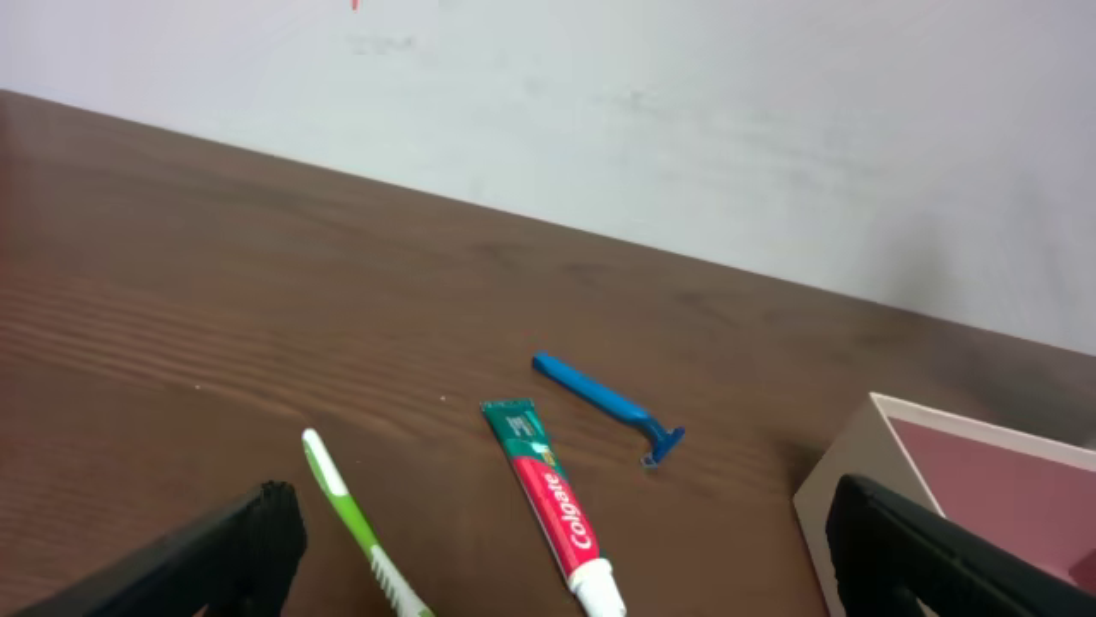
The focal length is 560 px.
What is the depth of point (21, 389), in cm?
27.9
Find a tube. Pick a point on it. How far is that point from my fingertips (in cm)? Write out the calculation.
Where the fingertips would meet: at (546, 507), depth ≈ 9.5 cm
Tube: at (511, 413), depth ≈ 33.4 cm
Ahead = object depth − fingertip depth = 33.4 − 9.5 = 23.9 cm
Right of the fingertips ≈ -2.4 cm
Down from the fingertips ≈ 2.9 cm
Straight-line distance = √(ahead² + right² + down²) = √(23.9² + (-2.4)² + 2.9²) = 24.2 cm
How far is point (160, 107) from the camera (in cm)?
56.7
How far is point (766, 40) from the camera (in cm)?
51.0
